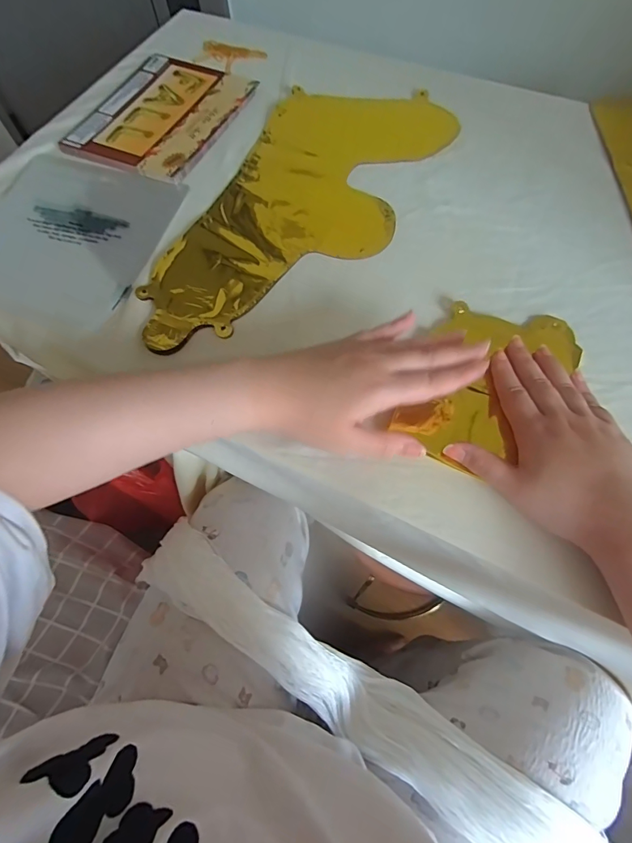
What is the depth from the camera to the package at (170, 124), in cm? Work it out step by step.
Edge pixels: (60, 147), (257, 82)
Real size across the view ≈ 25.9 cm
Size in the image = √((257 - 60)² + (147 - 82)²) = 207 px
Focal length ≈ 430 px
Distance = focal length · real size / size in the image = 430 · 25.9 / 207 = 53.8 cm
